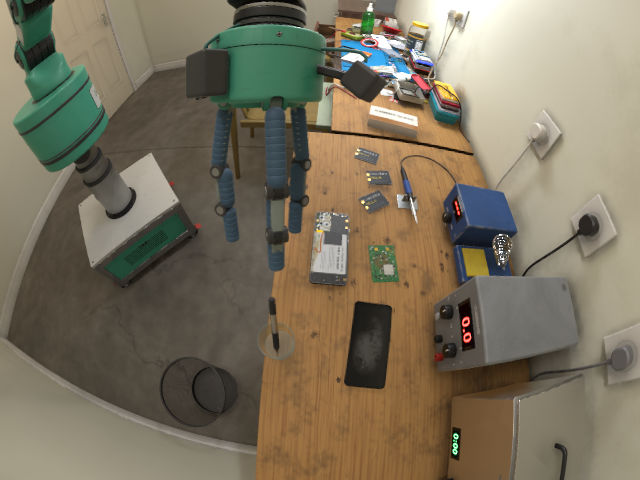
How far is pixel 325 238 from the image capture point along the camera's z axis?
1.722 feet

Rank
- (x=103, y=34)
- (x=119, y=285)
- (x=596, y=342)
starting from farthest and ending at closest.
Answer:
(x=103, y=34) → (x=119, y=285) → (x=596, y=342)

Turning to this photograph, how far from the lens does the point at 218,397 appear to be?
0.97 metres

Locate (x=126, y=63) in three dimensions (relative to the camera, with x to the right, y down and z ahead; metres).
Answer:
(-2.128, -1.941, 1.898)

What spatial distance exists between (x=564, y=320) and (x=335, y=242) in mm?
462

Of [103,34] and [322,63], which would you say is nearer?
[322,63]

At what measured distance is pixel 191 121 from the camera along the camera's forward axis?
1871 mm

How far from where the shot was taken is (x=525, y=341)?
0.931 feet

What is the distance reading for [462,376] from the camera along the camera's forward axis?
15.90 inches

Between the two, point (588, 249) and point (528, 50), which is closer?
point (588, 249)

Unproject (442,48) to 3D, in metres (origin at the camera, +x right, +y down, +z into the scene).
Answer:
(0.533, -0.833, 0.856)

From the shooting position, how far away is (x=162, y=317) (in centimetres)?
112.4

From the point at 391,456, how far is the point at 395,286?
320 millimetres

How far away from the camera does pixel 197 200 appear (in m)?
1.48

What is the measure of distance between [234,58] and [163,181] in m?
1.23

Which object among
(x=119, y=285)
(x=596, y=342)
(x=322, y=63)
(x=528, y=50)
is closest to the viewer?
(x=322, y=63)

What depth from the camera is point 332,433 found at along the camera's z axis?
1.162 ft

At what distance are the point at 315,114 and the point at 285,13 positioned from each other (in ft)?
3.95

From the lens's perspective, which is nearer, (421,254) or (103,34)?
(421,254)

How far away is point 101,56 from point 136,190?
6.623 ft

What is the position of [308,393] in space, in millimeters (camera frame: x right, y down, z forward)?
(-19, 253, 387)

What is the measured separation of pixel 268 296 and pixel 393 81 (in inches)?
42.57

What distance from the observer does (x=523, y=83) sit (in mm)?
441
